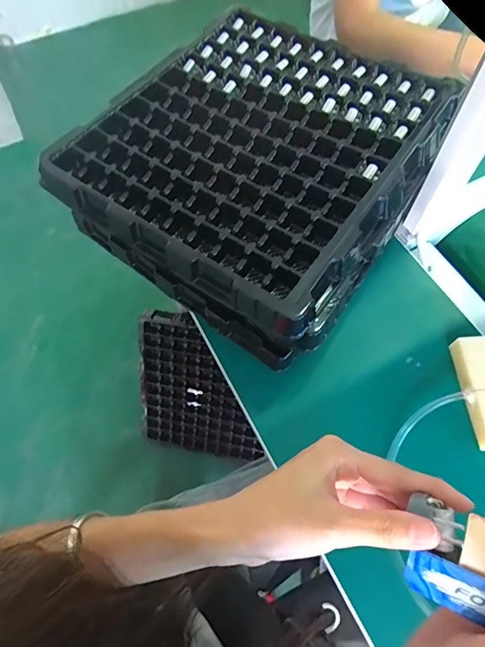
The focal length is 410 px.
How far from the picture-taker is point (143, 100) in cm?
52.1

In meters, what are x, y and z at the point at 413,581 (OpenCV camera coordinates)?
(0.091, 0.137, 0.218)

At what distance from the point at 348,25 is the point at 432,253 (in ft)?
1.425

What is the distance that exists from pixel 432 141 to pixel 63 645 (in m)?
0.552

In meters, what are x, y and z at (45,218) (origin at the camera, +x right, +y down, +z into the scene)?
(-0.704, -0.374, 1.473)

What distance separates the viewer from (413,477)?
9.18 inches

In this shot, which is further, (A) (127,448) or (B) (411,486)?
(A) (127,448)

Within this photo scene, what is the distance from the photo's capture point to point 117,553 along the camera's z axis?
265 millimetres

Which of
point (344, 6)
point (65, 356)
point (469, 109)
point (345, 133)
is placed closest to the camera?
point (469, 109)

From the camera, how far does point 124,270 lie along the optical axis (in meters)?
1.457

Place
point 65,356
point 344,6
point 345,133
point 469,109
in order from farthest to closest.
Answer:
point 65,356 > point 344,6 > point 345,133 > point 469,109

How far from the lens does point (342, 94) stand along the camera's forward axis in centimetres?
52.6

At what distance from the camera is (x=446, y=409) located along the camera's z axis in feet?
1.460

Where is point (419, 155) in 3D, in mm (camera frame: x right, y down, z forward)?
(203, -192, 464)

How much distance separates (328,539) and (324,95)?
1.688 ft

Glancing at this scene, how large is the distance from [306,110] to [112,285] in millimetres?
1090

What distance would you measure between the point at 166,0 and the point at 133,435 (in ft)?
7.165

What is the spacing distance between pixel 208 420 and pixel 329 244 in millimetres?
769

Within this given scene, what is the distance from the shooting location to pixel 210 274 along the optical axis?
0.410 m

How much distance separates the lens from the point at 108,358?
1.237 meters

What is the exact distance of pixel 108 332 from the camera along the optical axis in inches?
56.36

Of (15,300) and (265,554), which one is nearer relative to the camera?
(265,554)

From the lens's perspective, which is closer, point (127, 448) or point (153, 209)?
point (153, 209)
